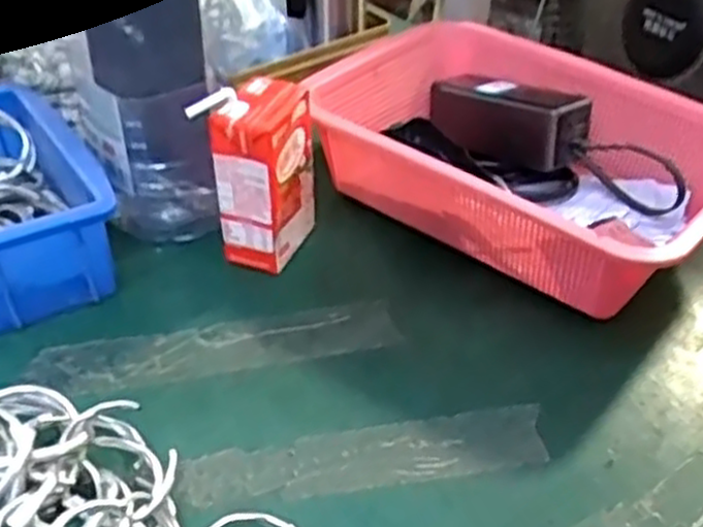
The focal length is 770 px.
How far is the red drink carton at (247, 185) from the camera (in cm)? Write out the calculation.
Opposite edges: (225, 87), (278, 274)
Physical span ≈ 12.9 cm
Span in the image = √((278 - 225)² + (274 - 87)²) = 194 px
Depth = focal length × physical span / span in the image = 770 × 12.9 / 194 = 51.2 cm
